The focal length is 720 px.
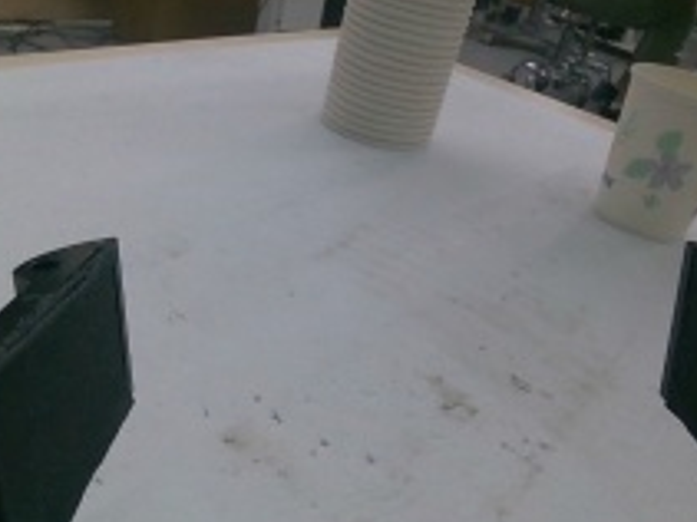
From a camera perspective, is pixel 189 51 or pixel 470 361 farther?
pixel 189 51

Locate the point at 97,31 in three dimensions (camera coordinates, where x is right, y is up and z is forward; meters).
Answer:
(-0.874, 0.797, 2.466)

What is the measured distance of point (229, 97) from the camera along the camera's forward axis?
451mm

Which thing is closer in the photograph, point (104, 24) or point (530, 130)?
point (530, 130)

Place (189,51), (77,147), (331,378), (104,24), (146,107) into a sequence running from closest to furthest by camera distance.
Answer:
(331,378) → (77,147) → (146,107) → (189,51) → (104,24)

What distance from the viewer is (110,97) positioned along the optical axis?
40.5cm

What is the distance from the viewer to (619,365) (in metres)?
0.278

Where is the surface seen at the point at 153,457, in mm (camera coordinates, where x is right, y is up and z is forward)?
(-51, -52, 185)

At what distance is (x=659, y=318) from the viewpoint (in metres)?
0.320

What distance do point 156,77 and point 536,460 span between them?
1.132ft

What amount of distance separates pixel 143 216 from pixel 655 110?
0.258m

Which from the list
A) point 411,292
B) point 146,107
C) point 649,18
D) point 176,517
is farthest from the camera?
point 649,18

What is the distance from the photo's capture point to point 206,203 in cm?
31.8

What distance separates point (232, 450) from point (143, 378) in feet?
0.125

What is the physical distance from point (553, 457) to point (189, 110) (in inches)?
11.42

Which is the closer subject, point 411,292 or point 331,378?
point 331,378

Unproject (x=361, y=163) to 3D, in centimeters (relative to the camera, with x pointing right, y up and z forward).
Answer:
(0.7, 5.5, 40.3)

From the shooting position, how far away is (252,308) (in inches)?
10.03

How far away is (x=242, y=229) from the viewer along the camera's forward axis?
1.002 feet

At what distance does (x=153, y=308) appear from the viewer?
241mm

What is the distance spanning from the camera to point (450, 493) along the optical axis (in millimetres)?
199

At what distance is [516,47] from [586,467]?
3680mm

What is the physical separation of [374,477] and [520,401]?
0.230 feet
